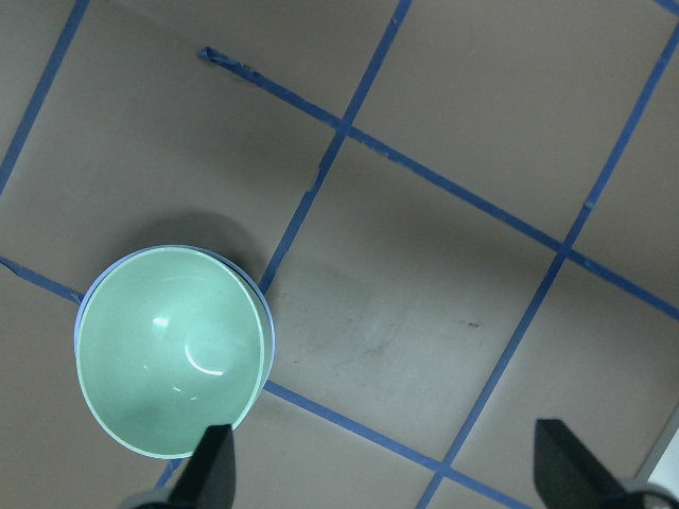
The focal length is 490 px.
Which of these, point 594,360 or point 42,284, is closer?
point 42,284

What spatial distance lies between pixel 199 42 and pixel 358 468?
0.448 meters

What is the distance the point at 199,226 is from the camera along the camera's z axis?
18.55 inches

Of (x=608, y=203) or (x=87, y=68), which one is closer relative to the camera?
(x=87, y=68)

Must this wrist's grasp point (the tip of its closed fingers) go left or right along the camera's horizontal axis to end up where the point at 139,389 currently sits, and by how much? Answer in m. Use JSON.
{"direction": "left", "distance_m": 0.185}

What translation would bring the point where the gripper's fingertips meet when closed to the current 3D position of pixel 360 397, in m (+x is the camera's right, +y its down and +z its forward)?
(0.006, 0.087, 0.344)

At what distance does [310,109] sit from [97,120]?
0.199 m

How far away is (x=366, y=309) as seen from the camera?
0.492 metres

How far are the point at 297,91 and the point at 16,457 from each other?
0.465m

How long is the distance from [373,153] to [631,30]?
0.269m

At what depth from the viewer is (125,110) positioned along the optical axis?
458 mm

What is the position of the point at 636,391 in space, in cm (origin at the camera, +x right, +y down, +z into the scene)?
(30.6, 14.1, 51.2)

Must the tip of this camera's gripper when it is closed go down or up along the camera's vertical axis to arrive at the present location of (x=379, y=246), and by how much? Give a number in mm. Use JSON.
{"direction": "up", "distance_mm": 67}

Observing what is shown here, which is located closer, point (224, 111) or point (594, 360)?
point (224, 111)

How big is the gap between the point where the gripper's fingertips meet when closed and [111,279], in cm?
30.9

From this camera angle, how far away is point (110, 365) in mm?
409

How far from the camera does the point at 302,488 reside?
1.687 feet

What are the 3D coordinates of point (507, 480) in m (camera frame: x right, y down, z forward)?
(0.176, 0.239, 0.522)

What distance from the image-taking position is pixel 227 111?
46.1 centimetres

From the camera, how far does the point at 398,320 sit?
49.5cm

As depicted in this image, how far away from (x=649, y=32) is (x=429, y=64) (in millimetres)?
211

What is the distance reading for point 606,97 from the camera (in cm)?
47.2

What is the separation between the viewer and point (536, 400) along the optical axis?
0.510m

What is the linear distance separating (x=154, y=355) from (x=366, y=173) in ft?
0.841

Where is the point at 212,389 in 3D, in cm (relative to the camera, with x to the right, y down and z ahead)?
(-11.7, 12.0, 44.5)
